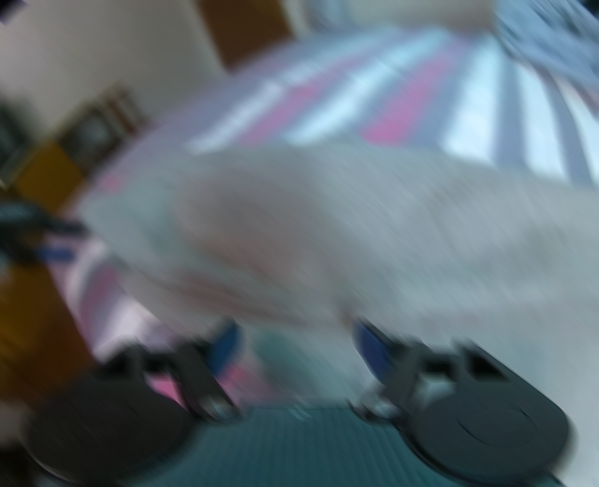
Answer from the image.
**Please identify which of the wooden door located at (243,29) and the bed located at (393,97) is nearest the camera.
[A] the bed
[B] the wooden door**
A

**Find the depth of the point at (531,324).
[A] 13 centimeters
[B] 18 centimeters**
A

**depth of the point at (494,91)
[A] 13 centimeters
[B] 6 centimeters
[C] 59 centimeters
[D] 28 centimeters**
D

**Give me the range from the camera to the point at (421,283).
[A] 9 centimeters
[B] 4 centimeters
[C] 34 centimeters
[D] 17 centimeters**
D

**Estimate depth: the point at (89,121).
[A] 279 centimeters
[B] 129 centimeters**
B

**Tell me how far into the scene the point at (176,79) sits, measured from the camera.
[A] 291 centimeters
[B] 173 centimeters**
B

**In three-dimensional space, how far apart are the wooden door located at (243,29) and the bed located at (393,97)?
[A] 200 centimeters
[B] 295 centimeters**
A

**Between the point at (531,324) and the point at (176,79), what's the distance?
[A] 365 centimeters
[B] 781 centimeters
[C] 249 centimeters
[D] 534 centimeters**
C

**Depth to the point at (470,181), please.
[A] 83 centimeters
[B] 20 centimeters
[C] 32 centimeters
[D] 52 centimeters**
B

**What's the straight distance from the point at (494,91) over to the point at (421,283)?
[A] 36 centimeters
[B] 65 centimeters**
A

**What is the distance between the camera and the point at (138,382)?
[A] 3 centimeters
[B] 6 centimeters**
B

